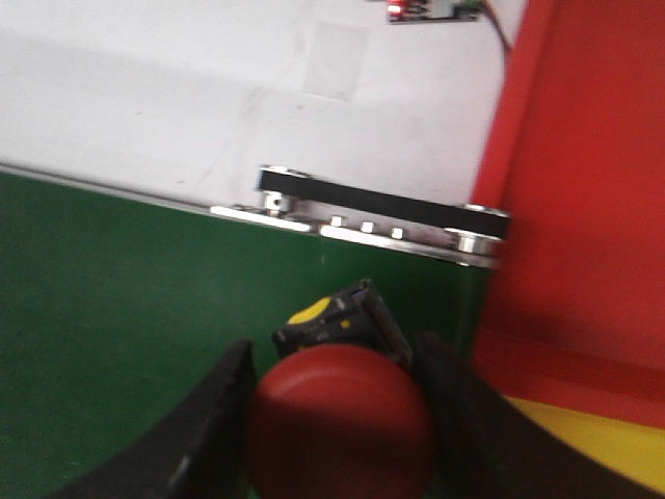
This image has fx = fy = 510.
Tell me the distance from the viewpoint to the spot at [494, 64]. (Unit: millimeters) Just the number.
284
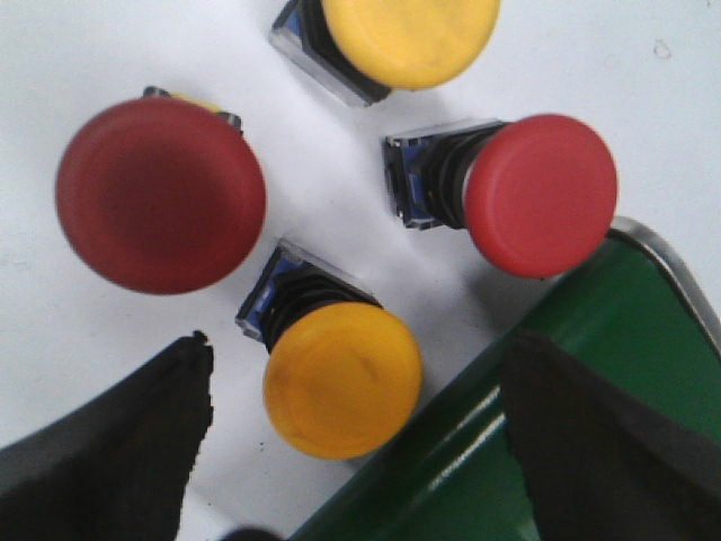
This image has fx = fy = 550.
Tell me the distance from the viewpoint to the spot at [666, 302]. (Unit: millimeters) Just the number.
152
